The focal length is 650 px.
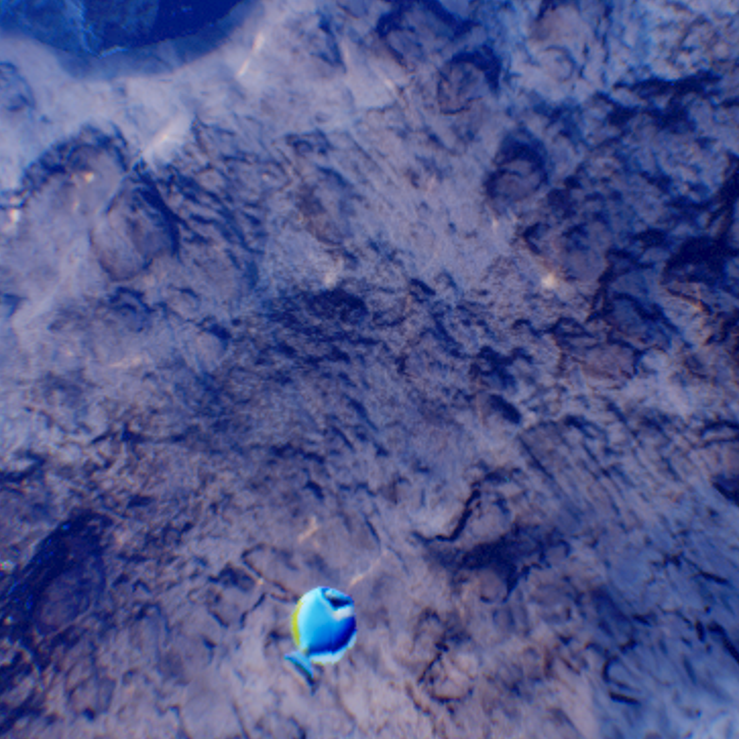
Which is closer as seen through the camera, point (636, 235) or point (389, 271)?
point (636, 235)

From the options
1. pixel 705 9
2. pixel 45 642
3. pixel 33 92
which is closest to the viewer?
pixel 705 9

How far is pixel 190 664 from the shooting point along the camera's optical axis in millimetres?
4507

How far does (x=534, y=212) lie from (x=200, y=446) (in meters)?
2.89

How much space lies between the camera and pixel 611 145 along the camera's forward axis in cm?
408

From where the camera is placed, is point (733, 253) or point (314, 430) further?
point (314, 430)

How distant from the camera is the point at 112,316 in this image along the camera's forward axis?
16.5ft

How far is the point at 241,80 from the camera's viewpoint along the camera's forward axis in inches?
199

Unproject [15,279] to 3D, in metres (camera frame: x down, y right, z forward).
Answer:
(-0.72, -2.69, 5.24)

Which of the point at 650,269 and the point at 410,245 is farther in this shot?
the point at 410,245

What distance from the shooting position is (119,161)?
5123 mm

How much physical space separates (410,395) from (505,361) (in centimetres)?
73

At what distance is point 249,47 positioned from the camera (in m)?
5.24

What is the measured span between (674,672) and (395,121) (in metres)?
4.15

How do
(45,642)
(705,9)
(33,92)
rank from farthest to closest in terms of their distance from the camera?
(33,92) → (45,642) → (705,9)

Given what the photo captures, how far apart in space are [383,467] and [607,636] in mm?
1815

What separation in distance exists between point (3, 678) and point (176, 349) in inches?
86.5

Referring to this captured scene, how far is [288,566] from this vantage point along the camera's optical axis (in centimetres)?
474

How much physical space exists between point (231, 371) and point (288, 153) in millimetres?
1674

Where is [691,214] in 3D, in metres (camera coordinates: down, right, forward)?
(-1.01, 2.08, 3.96)

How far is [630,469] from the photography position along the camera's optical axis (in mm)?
4197

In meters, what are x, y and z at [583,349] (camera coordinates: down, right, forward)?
(-0.15, 1.49, 4.38)

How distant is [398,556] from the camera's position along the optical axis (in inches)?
179
